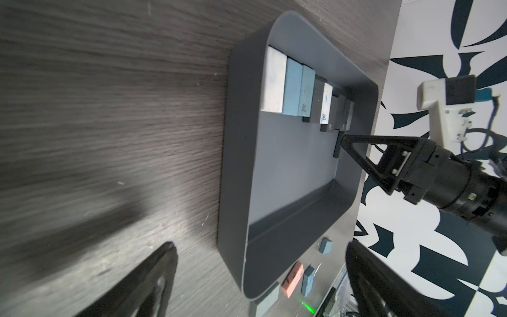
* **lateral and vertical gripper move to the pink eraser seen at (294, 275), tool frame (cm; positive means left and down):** (-6, 19)
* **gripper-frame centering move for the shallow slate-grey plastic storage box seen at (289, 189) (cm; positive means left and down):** (-4, 5)
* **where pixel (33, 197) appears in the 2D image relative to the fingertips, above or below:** above
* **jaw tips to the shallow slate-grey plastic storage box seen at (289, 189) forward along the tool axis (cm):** 11
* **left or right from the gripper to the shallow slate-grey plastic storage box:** right
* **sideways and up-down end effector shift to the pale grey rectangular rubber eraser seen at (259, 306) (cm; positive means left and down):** (0, 16)
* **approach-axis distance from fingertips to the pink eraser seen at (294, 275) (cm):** 10
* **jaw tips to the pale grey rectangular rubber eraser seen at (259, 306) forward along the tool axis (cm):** 5
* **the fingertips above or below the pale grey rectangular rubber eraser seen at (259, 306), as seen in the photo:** above
